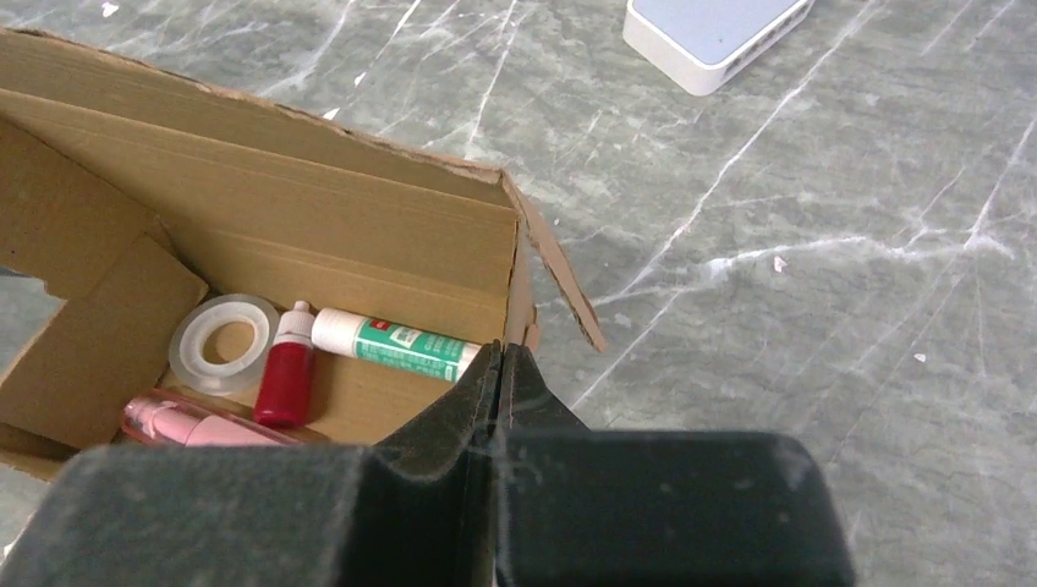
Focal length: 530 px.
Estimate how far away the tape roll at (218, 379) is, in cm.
23.7
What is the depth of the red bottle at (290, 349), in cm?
23.6
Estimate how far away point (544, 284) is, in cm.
26.8
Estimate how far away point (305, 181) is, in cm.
17.3
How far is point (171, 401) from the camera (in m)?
0.23
